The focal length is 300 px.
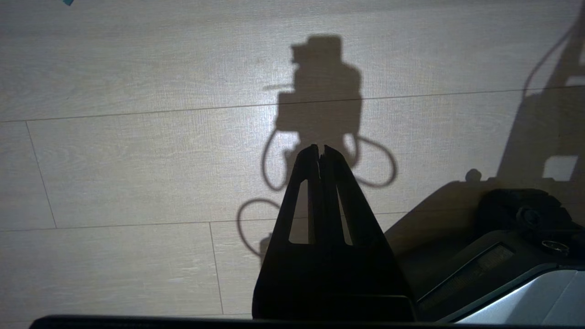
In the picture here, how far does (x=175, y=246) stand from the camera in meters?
0.55

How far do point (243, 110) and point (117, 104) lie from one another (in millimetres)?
207

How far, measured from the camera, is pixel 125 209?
0.53 meters

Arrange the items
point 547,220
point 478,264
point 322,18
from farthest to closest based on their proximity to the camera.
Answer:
point 322,18 > point 547,220 > point 478,264

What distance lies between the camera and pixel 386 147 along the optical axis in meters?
0.49

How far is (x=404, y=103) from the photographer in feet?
1.55

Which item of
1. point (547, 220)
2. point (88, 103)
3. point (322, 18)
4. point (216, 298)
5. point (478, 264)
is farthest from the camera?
point (216, 298)

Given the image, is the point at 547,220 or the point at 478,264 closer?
the point at 478,264

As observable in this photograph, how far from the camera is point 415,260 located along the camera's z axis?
507 millimetres

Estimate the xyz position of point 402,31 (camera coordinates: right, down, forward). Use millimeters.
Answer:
(163, -203, 446)

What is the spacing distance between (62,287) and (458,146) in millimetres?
780

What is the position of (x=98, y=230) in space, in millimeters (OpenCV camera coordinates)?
(-360, 116, 545)

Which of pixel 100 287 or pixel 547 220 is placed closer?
pixel 547 220

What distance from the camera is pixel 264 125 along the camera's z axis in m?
0.49

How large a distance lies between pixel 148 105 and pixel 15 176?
0.28 meters

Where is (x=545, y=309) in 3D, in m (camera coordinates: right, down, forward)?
(0.236, 0.134, 0.278)

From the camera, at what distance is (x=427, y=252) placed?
517mm

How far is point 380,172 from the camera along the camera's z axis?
1.645ft

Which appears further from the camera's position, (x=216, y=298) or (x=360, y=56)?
(x=216, y=298)

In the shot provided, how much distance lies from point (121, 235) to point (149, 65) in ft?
1.02

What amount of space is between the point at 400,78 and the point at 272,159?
0.24 meters

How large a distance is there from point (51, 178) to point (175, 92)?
280mm

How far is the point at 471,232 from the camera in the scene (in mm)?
523
